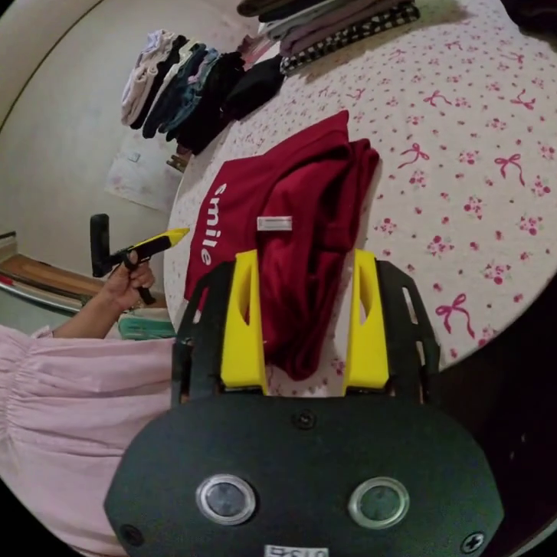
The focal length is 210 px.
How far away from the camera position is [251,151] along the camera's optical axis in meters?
0.476

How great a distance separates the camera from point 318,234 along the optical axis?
0.233 metres

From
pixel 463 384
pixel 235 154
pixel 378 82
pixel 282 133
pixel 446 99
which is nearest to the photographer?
pixel 463 384

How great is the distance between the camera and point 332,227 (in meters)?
0.224

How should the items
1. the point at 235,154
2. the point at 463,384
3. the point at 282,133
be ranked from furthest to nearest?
the point at 235,154
the point at 282,133
the point at 463,384

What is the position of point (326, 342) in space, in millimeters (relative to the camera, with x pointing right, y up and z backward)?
(51, -71, -227)

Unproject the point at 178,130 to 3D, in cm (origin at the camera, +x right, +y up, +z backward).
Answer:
(-46.8, 64.2, -76.8)

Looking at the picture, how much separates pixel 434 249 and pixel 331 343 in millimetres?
140

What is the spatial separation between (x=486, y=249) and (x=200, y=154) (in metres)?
1.119

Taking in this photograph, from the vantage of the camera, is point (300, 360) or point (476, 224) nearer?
point (476, 224)

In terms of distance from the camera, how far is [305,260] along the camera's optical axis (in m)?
0.221

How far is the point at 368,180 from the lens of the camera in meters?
0.218

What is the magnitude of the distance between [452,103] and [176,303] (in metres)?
0.762

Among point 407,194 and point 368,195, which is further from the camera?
point 368,195

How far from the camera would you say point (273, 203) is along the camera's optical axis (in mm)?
261

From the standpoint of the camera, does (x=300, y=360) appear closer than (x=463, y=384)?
No

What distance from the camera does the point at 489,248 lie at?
4.71 inches

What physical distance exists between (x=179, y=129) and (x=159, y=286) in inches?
82.10

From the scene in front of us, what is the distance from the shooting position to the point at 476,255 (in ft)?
0.420

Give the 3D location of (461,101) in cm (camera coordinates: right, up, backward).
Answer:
(20.7, 19.9, -13.1)

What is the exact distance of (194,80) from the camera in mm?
542

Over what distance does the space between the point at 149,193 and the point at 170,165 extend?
388 millimetres

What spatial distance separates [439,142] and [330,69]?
360 millimetres
